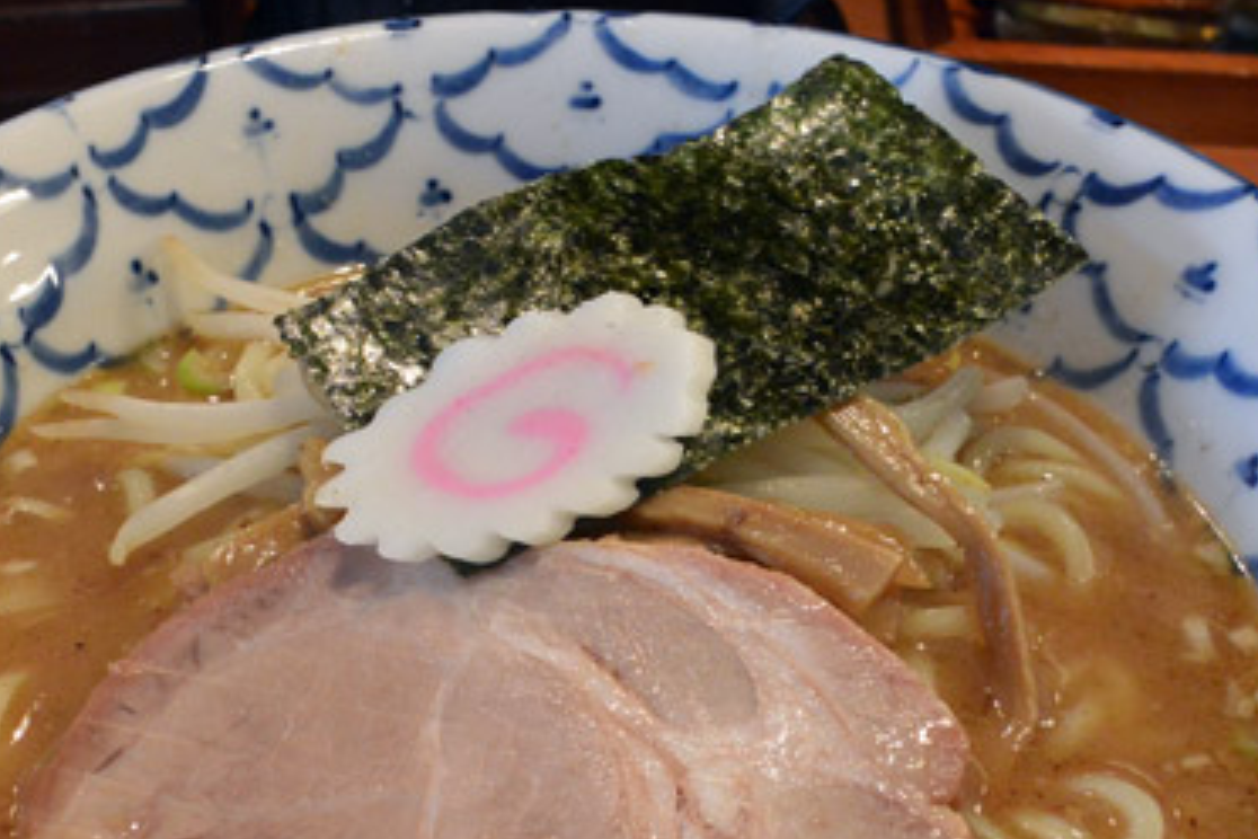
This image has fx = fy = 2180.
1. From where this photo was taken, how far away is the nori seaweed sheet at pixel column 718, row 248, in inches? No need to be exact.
11 in
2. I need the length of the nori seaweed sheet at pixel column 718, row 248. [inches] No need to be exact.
4 in
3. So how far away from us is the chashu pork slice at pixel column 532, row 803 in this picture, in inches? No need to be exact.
9 in
